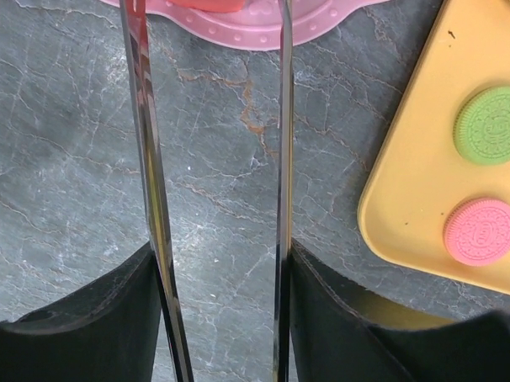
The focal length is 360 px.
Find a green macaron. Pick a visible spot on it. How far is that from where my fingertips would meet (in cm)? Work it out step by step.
Where the fingertips would meet: at (223, 245), depth ≈ 14.9 cm
Green macaron: at (496, 125), depth ≈ 20.3 cm
Forward = object depth − fingertip depth = 20.3 − 14.9 = 5.4 cm
Right of the fingertips ≈ 15.4 cm
Down from the fingertips ≈ -6.1 cm
Distance = √(forward² + right² + down²) = √(5.4² + 15.4² + (-6.1)²) = 17.4 cm
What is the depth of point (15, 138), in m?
0.208
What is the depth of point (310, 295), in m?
0.099
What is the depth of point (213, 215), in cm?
22.6
